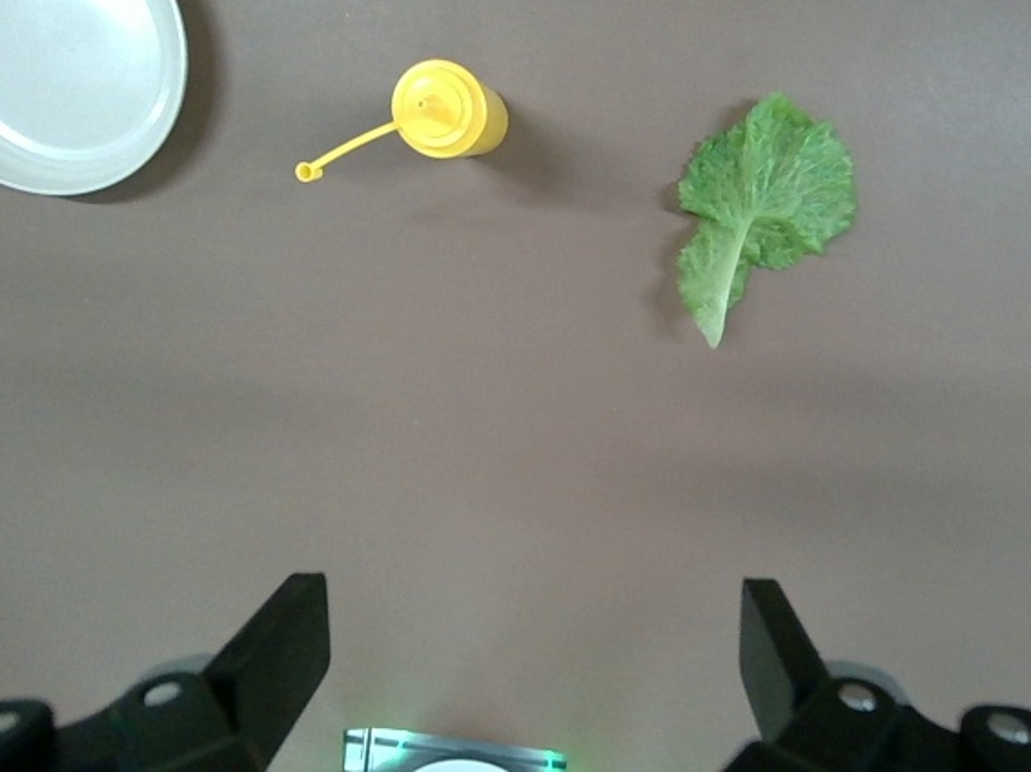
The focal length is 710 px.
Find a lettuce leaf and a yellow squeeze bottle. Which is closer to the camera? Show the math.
Lettuce leaf: pixel (765, 201), depth ≈ 48.5 cm
Yellow squeeze bottle: pixel (445, 106), depth ≈ 34.3 cm
Depths: 34.3 < 48.5
Closer: yellow squeeze bottle
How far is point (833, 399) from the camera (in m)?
0.55
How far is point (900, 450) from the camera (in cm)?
55.7
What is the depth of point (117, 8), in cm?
46.2
